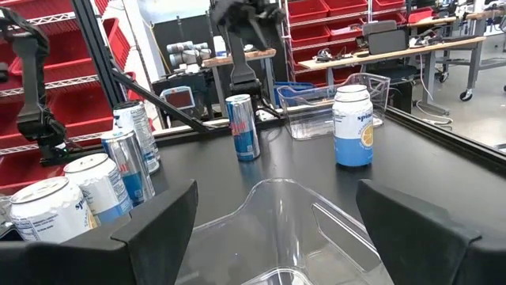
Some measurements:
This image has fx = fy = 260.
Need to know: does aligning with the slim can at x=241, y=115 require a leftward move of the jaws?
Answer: yes
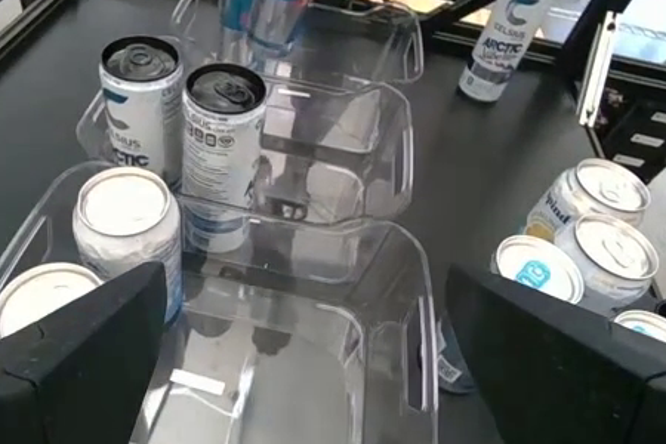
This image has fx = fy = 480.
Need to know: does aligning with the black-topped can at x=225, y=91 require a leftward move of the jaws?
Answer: yes
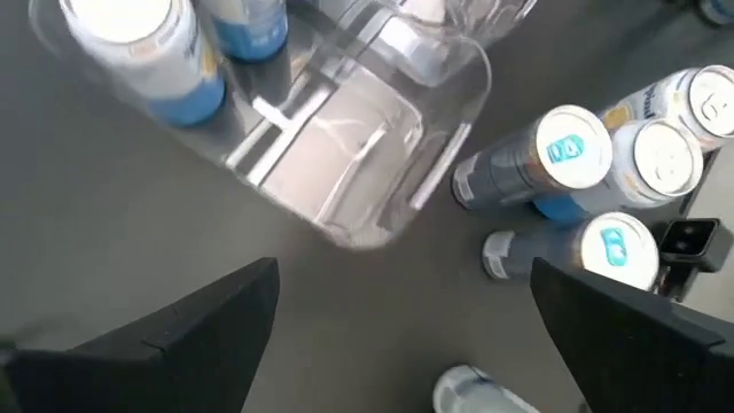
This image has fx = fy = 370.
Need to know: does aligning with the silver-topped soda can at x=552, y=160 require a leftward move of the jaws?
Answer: no
